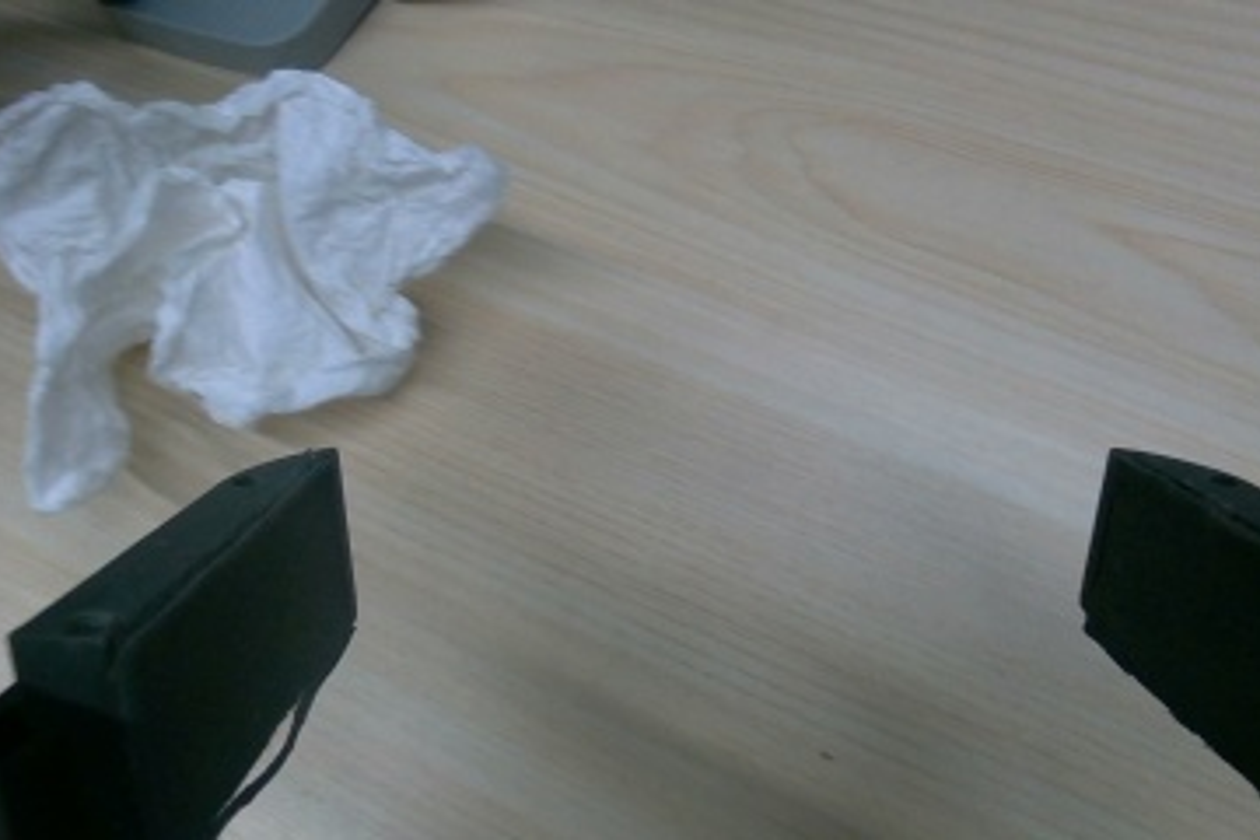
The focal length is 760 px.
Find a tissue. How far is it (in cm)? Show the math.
Pixel: (225, 264)
Opposite edges: (37, 304), (464, 148)
Apparent size = sqrt((464 - 37)**2 + (304 - 148)**2) = 455 px
Physical size ~ 8.0 cm
Depth = focal length * physical size / apparent size = 760 * 8.0 / 455 = 13.4 cm
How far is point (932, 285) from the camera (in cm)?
15.6
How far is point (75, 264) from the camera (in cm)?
13.6
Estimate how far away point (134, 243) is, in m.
0.14
